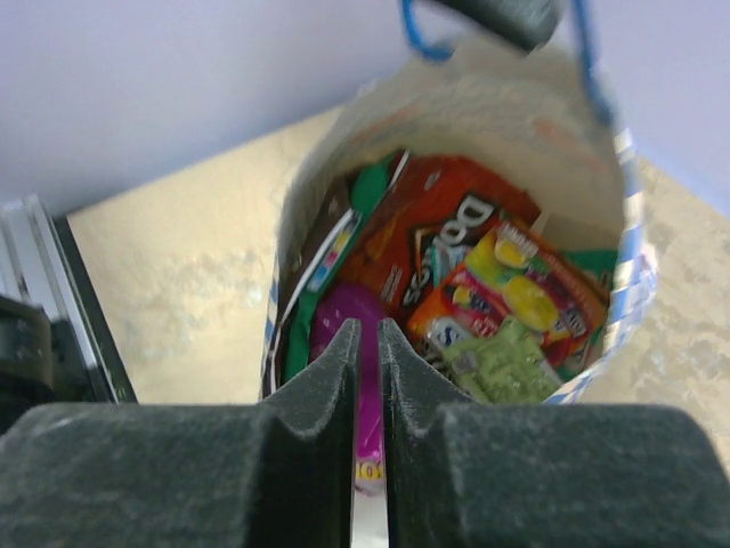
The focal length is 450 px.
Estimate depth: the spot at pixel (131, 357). Approximately 45.6 centimeters.
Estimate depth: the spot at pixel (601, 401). Approximately 43.8 centimeters.
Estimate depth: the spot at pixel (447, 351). Approximately 40.5 centimeters.
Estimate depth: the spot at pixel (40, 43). Approximately 44.5 centimeters.
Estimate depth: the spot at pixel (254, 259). Approximately 52.3 centimeters.
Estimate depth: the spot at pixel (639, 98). Approximately 61.0 centimeters.
